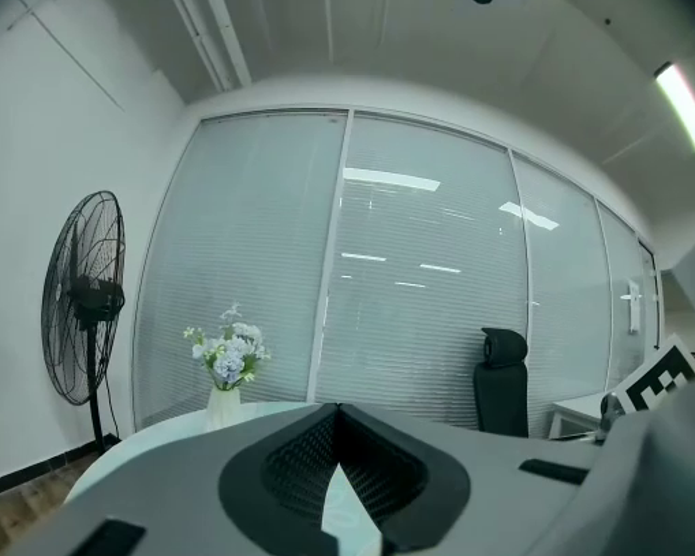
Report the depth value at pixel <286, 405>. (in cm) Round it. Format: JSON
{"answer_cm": 69}
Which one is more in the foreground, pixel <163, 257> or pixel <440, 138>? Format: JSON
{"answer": "pixel <163, 257>"}
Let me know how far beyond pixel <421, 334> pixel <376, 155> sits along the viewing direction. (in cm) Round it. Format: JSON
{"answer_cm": 19}
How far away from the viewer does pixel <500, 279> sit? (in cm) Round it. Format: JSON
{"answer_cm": 93}
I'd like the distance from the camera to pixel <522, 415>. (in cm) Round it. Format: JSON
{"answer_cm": 68}
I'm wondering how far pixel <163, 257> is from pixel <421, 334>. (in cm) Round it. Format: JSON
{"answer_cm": 140}
